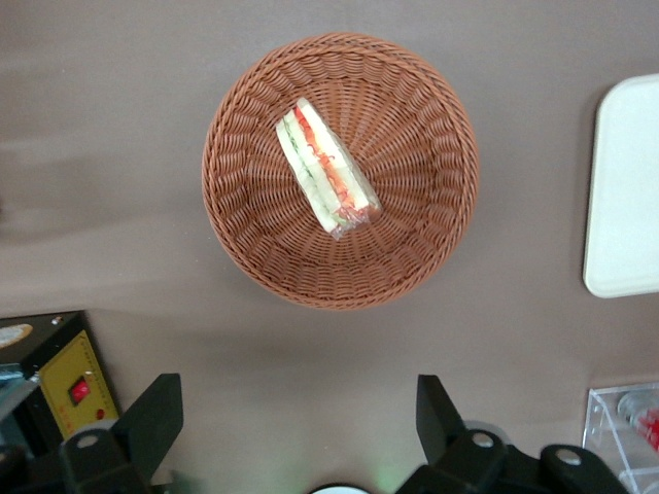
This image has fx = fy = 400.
**Question:** If I'm looking through this camera, how far away is the spot at (40, 195)? Reply in plain English.
**Answer:** The picture puts the spot at (40, 195) at a depth of 48.1 centimeters.

**Question:** Determine whether the spot at (453, 321) is located at a distance greater than 30 centimeters from the camera.
**Answer:** yes

**Question:** Find the depth of the spot at (546, 203). Reply in plain English.
**Answer:** Along the camera's viewing axis, the spot at (546, 203) is 48.6 centimeters out.

